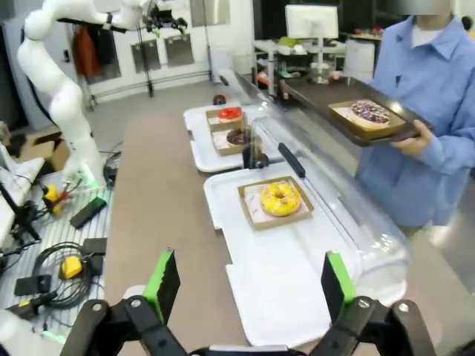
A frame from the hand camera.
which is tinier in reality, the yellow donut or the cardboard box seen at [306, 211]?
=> yellow donut
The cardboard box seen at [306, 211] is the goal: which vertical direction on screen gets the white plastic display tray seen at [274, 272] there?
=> up
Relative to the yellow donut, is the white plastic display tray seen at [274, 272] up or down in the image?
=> down
